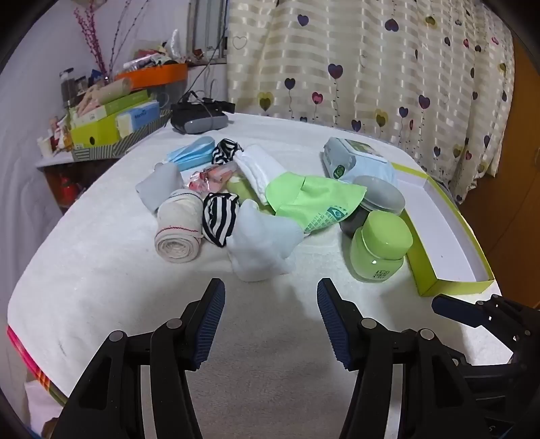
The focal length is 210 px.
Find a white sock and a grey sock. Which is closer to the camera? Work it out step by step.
White sock: pixel (260, 243), depth ≈ 16.3 cm
Grey sock: pixel (159, 186), depth ≈ 21.3 cm
Depths: 16.3 < 21.3
Answer: white sock
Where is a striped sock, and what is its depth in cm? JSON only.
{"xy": [219, 220], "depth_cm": 21.3}
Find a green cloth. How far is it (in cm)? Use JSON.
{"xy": [307, 199], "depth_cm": 20.5}
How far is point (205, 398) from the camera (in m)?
0.11
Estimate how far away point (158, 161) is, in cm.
34.0
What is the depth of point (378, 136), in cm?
73.6
